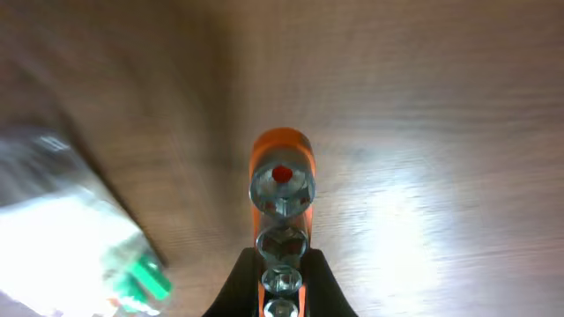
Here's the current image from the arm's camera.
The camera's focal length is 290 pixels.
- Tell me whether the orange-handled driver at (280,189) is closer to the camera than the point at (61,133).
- Yep.
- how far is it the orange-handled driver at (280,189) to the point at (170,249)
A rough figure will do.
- 12 cm.
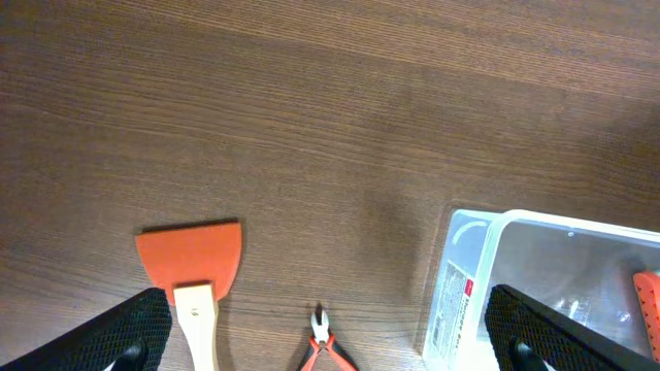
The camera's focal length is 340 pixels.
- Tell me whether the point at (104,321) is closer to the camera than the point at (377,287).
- Yep.
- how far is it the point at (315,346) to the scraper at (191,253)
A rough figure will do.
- 15 cm.
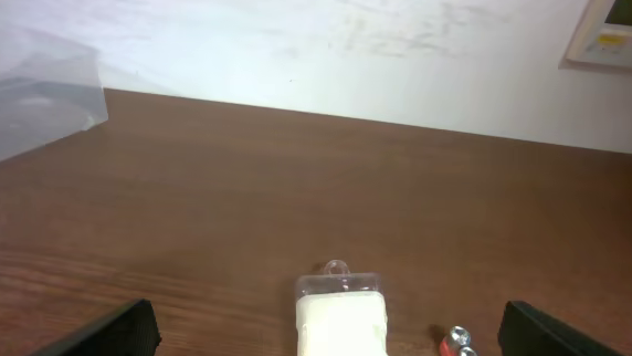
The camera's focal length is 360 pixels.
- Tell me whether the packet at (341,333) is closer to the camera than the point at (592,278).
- Yep.
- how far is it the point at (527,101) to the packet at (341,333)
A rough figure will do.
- 52 cm.
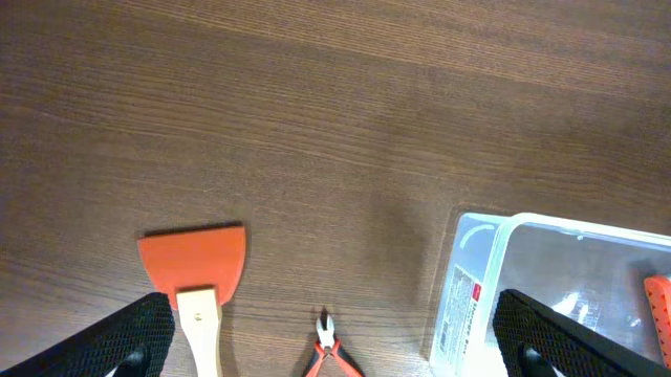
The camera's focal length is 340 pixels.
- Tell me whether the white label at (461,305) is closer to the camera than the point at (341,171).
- Yep.
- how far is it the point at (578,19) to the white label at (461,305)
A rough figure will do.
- 30 cm.
